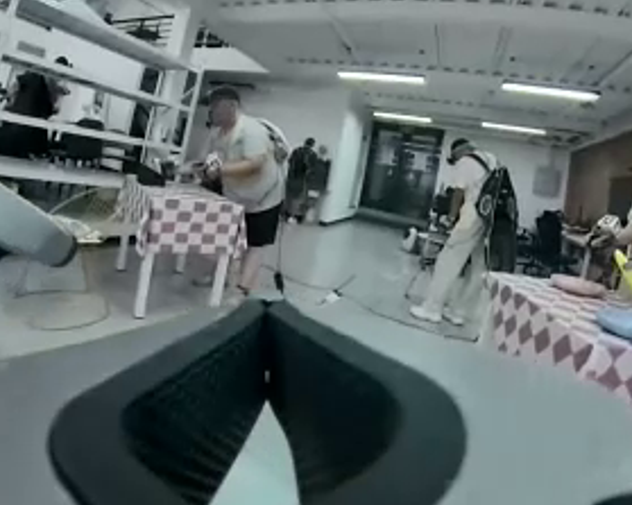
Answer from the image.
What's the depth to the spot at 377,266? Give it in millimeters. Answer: approximately 4534 millimeters
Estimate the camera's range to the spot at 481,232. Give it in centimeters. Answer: approximately 290.3 centimeters
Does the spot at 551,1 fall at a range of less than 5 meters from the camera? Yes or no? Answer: yes
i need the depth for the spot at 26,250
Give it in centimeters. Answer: approximately 16.3 centimeters
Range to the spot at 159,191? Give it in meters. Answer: approximately 1.997 meters
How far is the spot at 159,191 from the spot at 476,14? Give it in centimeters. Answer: approximately 320.9 centimeters
